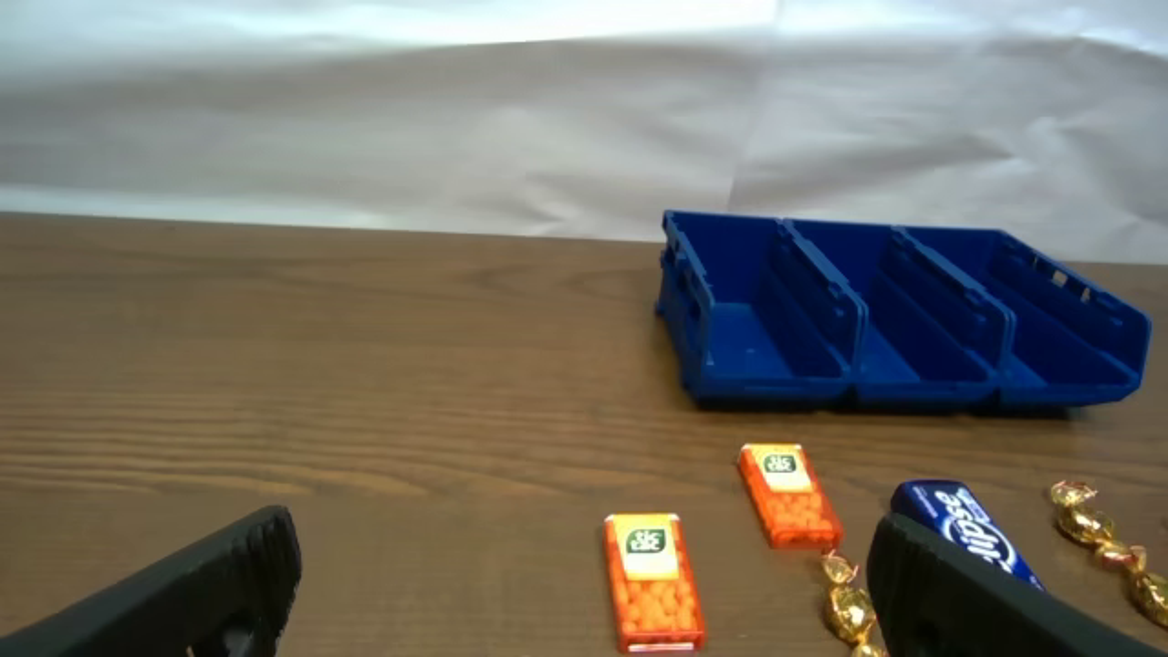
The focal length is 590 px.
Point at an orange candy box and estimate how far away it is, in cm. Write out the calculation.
Pixel: (650, 575)
Opposite edges: (612, 588), (692, 576)
Size in pixels = √((692 − 612)² + (588 − 576)²) = 81 px
Real size ≈ 3.8 cm
Depth = focal length × real size / size in pixels = 590 × 3.8 / 81 = 27.7 cm
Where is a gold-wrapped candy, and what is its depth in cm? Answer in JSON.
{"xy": [1084, 522], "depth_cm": 32.0}
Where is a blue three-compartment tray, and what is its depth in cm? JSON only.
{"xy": [829, 312], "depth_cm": 39.5}
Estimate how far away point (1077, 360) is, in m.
0.422
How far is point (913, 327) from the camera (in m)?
0.454
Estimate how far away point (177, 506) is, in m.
0.298
